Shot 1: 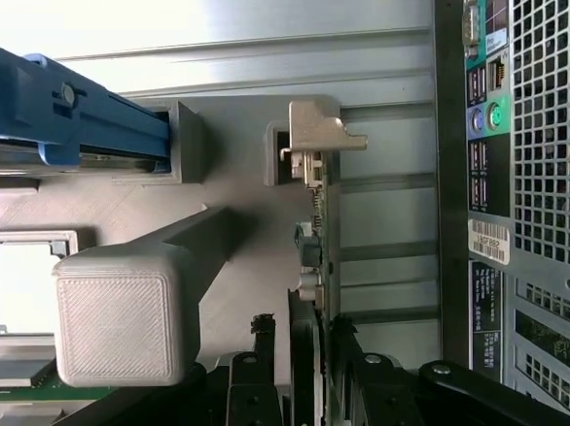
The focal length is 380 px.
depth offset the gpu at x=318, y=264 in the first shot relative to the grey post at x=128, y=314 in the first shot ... 7.0 cm.
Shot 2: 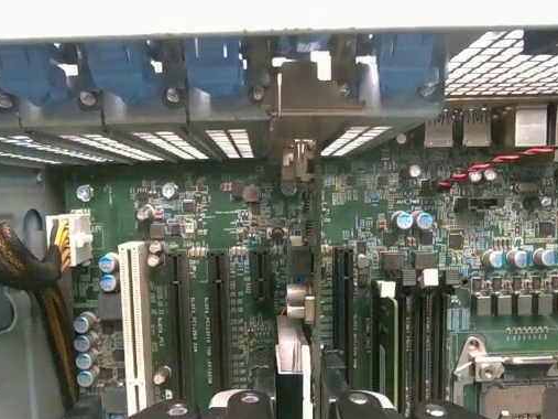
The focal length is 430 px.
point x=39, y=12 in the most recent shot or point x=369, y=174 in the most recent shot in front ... Point x=39, y=12 in the most recent shot.
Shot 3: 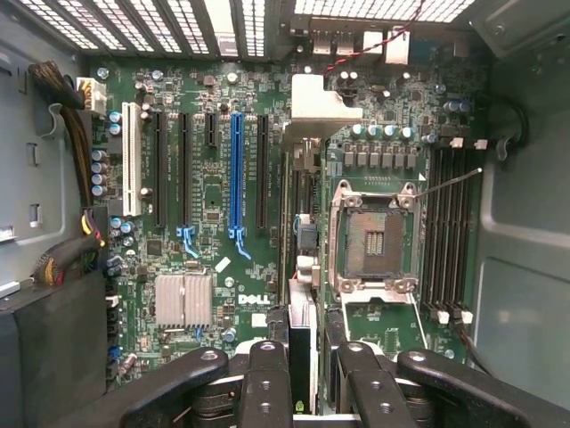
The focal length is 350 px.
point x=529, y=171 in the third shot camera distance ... 25.3 cm.
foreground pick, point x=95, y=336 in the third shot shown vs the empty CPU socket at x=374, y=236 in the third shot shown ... Point x=95, y=336 in the third shot shown.
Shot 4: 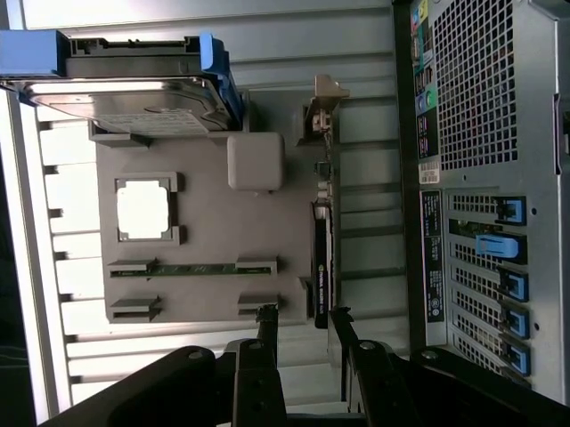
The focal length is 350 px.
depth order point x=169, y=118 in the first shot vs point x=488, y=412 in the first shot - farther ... Point x=169, y=118 in the first shot.
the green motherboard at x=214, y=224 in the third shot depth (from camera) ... 28.7 cm.
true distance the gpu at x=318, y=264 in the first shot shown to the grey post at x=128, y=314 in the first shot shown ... 8.3 cm.
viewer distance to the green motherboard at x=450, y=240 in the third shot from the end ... 21.7 cm.
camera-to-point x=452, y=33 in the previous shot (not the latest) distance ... 25.8 cm.
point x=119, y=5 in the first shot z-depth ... 21.1 cm.
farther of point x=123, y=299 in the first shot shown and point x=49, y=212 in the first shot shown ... Point x=49, y=212 in the first shot shown.
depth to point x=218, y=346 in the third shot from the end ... 21.1 cm.
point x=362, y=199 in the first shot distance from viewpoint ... 22.2 cm.
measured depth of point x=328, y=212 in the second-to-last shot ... 29.1 cm.
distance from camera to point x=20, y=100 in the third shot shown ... 20.7 cm.
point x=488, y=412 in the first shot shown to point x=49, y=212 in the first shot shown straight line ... 22.8 cm.
